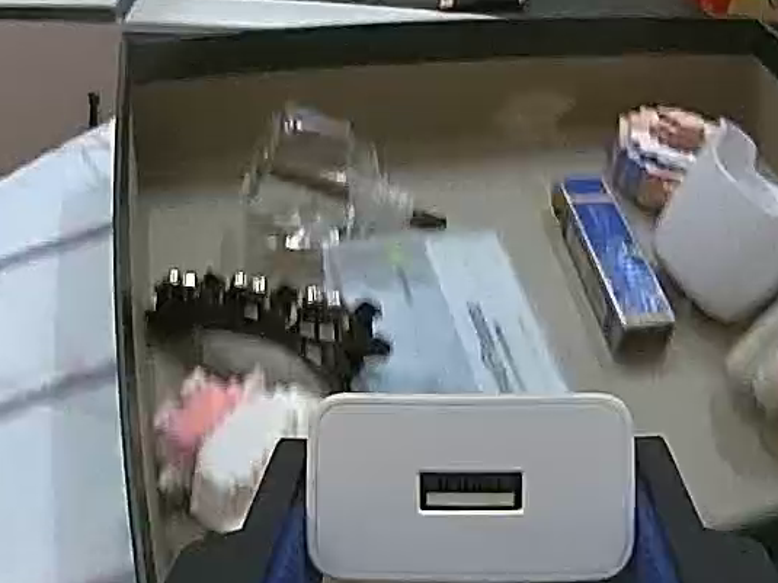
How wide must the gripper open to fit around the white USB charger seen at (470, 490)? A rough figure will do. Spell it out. two centimetres
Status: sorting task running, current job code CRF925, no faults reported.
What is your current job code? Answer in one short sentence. My current job code is CRF925.
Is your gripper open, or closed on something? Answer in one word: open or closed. Closed
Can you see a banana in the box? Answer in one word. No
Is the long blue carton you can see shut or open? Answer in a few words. It looks shut.
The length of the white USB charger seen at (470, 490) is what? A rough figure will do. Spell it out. four centimetres
